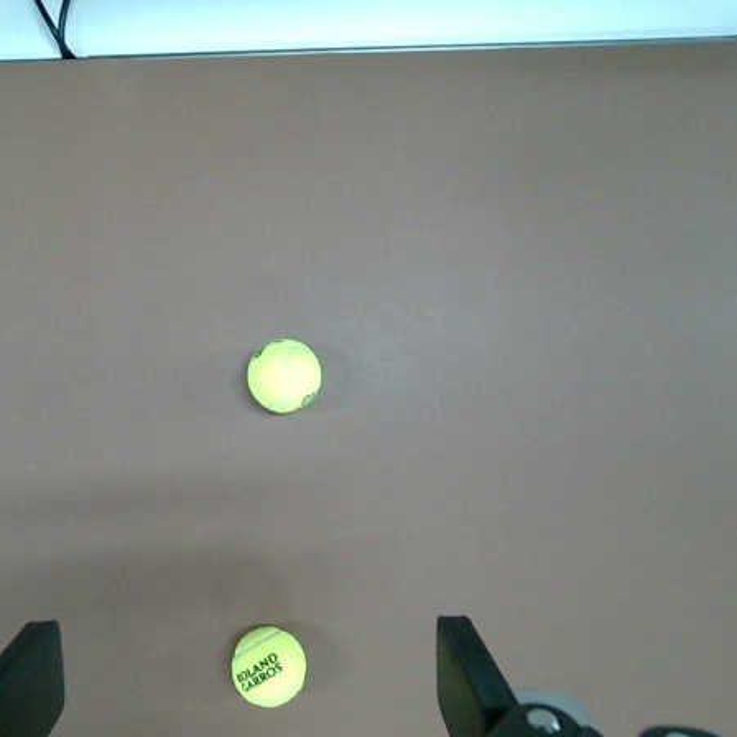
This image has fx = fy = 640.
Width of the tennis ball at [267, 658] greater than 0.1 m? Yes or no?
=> no
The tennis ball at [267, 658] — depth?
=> Maybe 55.5 cm.
